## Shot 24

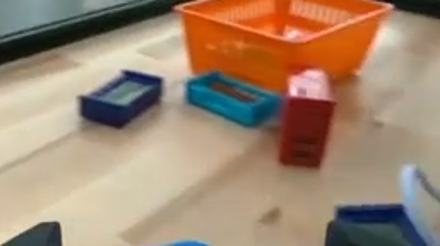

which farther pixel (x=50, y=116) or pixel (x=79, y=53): pixel (x=79, y=53)
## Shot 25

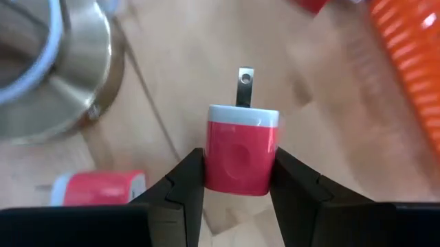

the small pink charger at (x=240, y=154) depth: 9.5cm
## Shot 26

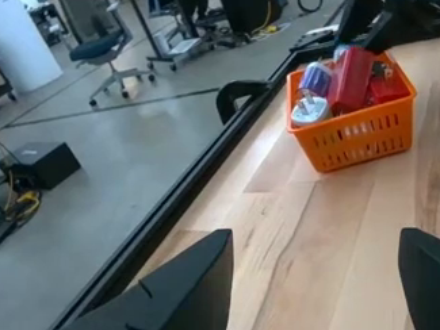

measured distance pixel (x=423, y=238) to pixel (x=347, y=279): 20.8cm
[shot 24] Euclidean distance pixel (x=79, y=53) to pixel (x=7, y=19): 308.7cm
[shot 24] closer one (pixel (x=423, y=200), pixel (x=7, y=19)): pixel (x=423, y=200)
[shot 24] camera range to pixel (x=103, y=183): 30.6cm
